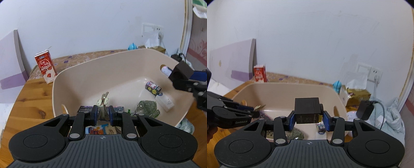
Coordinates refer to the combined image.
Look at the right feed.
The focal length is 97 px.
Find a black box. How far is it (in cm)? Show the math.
Pixel: (307, 109)
Opposite edges: (294, 110), (323, 110)
Apparent size = 323 - 294 = 29 px
Physical size: about 4.0 cm
Distance = focal length * physical size / apparent size = 97 * 4.0 / 29 = 13.4 cm
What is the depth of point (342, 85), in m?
0.471
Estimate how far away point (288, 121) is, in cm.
10.0
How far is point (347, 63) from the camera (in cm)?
52.7
